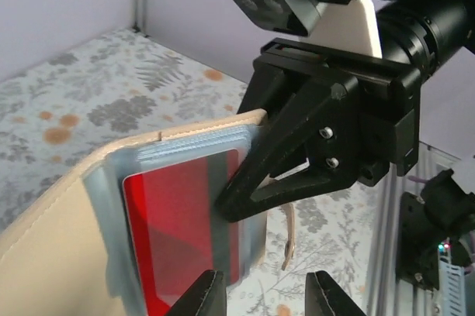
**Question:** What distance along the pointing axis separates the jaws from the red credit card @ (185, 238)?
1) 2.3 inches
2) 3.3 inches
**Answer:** 1)

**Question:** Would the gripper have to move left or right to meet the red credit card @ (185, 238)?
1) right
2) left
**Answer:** 2)

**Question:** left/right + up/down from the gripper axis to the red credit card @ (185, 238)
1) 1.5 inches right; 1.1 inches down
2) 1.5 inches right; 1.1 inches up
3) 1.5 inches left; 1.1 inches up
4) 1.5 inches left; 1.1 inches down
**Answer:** 4)

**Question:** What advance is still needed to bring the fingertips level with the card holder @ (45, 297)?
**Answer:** 0.3 inches

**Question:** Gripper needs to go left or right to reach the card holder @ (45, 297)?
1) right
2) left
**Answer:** 2)

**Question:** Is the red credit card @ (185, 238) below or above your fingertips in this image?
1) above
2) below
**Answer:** 1)

